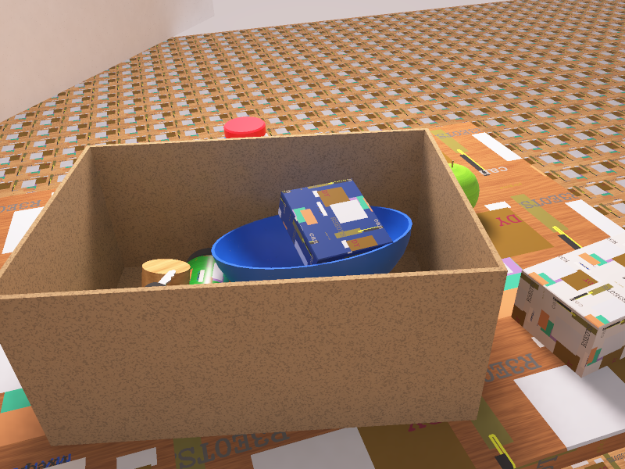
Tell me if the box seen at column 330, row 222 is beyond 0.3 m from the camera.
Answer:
yes
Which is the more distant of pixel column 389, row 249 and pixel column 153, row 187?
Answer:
pixel column 153, row 187
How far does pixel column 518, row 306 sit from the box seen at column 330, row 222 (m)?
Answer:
0.244 m
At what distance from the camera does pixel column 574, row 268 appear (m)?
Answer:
0.558 m
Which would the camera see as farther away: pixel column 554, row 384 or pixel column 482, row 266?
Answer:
pixel column 554, row 384
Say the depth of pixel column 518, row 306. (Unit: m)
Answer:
0.581 m
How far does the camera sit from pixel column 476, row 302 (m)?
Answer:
0.410 m
